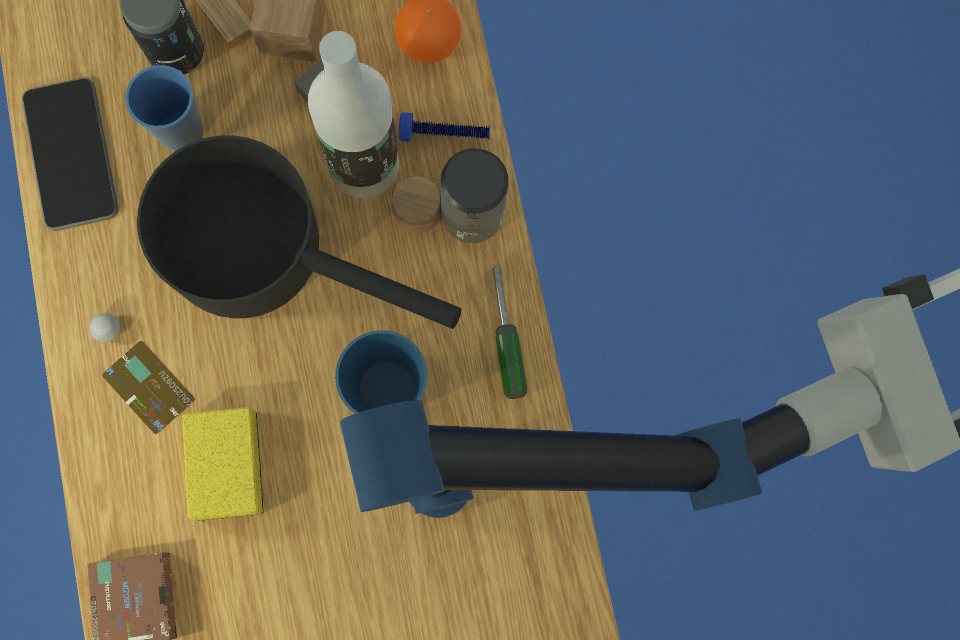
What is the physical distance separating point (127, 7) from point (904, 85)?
1.61m

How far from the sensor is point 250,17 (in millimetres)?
1282

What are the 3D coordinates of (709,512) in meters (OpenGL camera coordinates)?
(0.411, -0.345, -2.083)

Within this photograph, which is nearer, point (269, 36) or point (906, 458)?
point (906, 458)

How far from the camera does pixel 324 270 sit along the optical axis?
1.13 meters

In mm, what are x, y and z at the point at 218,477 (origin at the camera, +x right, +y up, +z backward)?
(-258, -155, -1149)

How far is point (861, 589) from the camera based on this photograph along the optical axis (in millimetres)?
2065

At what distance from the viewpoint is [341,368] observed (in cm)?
112.4

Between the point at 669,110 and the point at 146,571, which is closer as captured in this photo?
the point at 146,571

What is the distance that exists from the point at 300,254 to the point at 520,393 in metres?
0.26

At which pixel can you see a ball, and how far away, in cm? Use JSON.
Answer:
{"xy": [104, 327], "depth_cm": 118.3}

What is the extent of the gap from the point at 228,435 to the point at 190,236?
0.22m

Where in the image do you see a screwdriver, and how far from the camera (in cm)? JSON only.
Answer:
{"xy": [508, 347], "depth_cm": 119.7}

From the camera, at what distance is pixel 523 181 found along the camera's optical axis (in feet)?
7.18

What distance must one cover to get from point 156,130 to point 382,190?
23.8 cm

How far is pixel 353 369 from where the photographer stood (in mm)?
1167

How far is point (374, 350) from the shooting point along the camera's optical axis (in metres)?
1.17

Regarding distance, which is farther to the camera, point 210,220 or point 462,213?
point 210,220

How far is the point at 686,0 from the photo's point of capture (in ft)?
7.44
